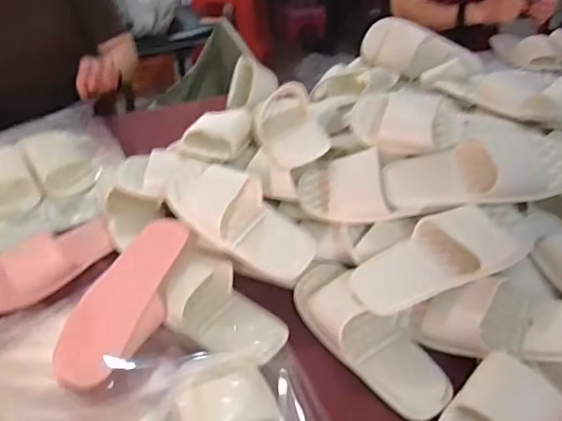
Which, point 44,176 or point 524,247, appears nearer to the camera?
point 524,247

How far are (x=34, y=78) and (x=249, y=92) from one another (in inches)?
22.22

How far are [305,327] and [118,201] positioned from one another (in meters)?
0.341

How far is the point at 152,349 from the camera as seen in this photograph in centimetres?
63.3

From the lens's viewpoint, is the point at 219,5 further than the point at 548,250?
Yes

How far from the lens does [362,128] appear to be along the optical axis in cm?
72.0

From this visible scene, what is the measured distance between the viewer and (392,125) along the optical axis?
0.685m

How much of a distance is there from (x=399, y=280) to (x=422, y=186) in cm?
14.9

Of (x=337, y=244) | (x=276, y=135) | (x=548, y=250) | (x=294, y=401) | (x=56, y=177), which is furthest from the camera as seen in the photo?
(x=56, y=177)

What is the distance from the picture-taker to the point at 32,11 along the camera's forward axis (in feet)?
3.499

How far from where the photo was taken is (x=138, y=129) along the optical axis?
1.023m

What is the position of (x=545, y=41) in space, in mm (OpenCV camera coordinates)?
(587, -376, 1133)

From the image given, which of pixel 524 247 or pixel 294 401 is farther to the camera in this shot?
pixel 524 247

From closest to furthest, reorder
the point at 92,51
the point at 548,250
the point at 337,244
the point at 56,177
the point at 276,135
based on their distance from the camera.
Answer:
the point at 548,250 < the point at 337,244 < the point at 276,135 < the point at 56,177 < the point at 92,51

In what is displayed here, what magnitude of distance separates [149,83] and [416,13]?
4.890 feet

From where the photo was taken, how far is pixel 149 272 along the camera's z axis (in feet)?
2.078

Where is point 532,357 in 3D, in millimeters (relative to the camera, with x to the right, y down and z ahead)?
(276, 162, 561)

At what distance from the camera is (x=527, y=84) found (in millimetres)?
774

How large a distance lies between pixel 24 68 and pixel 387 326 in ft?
3.096

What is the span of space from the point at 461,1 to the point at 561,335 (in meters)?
0.994

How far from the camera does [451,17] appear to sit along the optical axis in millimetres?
1275

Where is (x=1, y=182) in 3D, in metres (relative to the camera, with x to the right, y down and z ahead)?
(-0.436, -0.044, 0.796)

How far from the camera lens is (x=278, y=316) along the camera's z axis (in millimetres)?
642
